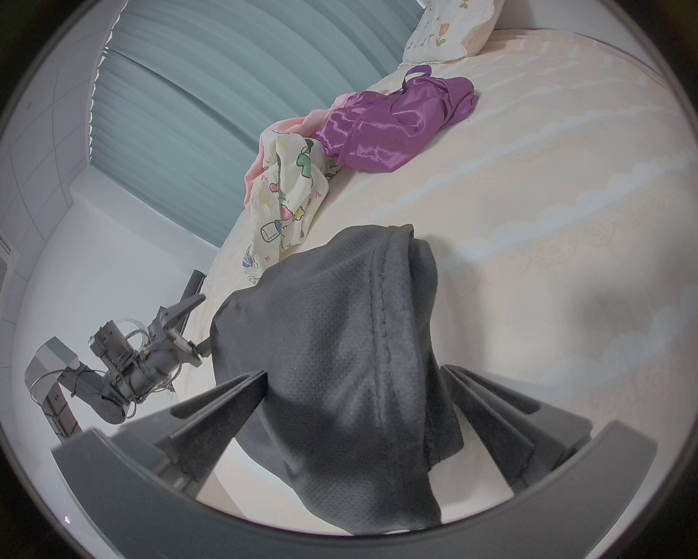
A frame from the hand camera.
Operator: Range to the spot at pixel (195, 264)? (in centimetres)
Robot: 215.7cm
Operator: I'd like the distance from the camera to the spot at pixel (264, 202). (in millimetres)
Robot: 233mm
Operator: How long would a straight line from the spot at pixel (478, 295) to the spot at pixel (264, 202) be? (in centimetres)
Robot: 26.0cm
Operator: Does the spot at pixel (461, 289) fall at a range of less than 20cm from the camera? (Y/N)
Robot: Y
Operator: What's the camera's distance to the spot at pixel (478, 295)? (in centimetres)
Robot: 8.5cm
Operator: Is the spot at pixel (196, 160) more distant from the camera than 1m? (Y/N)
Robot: Y
